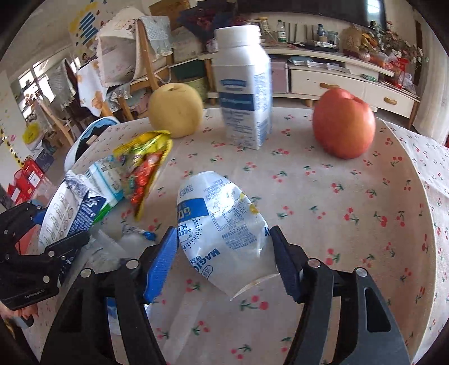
Q: What's the z-distance of the crumpled pouch from the camera?
A: 11.7 cm
Q: Edge to edge, how wide is the crumpled pouch?
A: 5.9 cm
Q: What's the 3D distance the table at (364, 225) to the crumpled pouch at (222, 225)?
A: 12.1 cm
